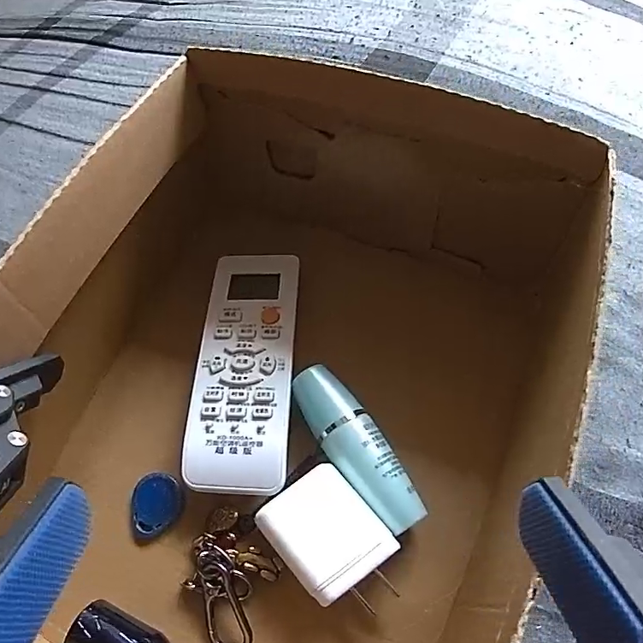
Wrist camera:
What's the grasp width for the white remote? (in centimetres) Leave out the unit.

4.7

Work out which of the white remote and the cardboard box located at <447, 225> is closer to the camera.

white remote

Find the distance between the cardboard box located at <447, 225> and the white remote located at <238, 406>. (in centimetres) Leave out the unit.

14.6

